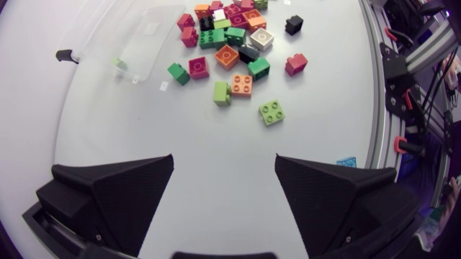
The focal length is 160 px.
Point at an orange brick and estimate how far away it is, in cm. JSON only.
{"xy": [242, 81], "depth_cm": 25.7}
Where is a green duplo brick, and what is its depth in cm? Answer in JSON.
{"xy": [258, 67], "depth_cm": 24.4}
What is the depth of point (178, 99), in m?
0.292
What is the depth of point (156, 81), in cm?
30.9
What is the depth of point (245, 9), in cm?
27.9
